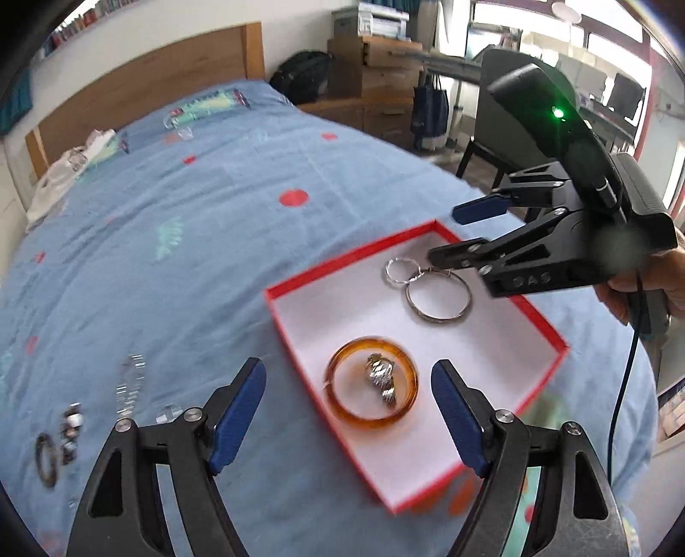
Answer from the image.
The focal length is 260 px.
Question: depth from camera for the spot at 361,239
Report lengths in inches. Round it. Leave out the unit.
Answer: 12

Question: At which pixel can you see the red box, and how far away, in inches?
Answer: 543,325, 8 in

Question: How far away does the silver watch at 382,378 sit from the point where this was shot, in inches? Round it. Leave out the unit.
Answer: 8

